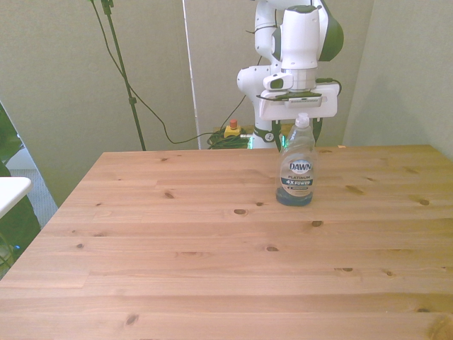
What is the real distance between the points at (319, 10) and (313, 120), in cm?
29.2
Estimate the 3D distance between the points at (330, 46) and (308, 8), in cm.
12.3
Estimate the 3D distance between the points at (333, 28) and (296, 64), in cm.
15.3
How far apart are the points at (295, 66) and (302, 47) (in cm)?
4.1
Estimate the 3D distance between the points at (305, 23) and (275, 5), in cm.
28.4
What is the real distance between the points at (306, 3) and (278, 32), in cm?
19.0
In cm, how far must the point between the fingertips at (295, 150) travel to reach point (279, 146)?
5.0
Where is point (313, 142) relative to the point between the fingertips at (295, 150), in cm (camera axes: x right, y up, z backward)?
4.2, 2.1, 2.4
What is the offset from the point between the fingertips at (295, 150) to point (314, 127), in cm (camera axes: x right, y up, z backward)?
4.0, 5.9, 4.3
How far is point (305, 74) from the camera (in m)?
0.646
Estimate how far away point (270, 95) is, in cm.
68.7
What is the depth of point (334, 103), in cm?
69.8
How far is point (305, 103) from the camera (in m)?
0.702
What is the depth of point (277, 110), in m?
0.712
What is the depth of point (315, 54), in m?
0.639
